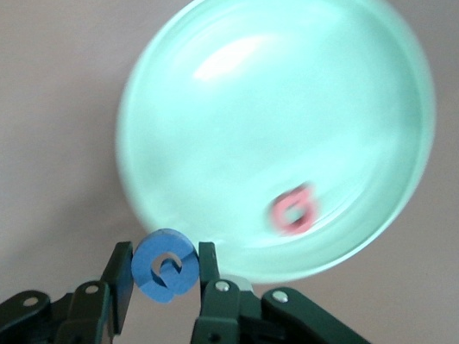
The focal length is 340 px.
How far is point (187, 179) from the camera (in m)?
0.234
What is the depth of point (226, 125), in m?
0.229
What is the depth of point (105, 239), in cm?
24.4
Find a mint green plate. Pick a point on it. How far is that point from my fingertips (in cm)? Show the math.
Where the fingertips would meet: pixel (164, 259), depth ~ 16.4 cm
Mint green plate: pixel (286, 81), depth ~ 22.6 cm
Ahead = object depth - fingertip depth = 22.6 - 16.4 = 6.2 cm
Right of the fingertips ~ 7.9 cm
Down from the fingertips ~ -9.8 cm
Total distance = sqrt(ahead**2 + right**2 + down**2) = sqrt(6.2**2 + 7.9**2 + (-9.8)**2) = 14.0 cm
